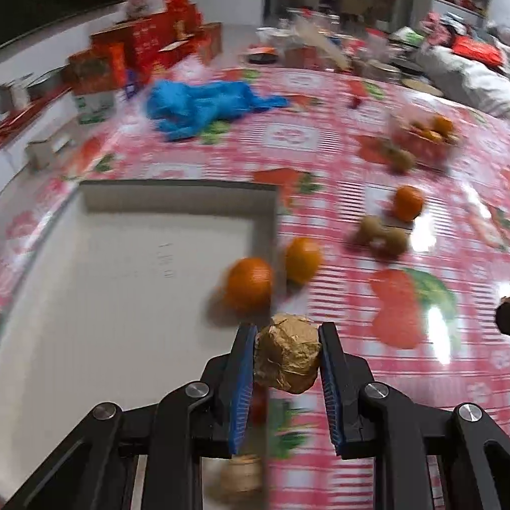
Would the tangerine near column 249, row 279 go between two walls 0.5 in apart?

no

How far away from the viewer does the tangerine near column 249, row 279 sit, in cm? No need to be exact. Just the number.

20

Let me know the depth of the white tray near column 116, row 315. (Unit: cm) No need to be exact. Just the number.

21

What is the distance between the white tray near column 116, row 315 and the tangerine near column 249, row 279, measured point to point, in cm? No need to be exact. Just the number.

11

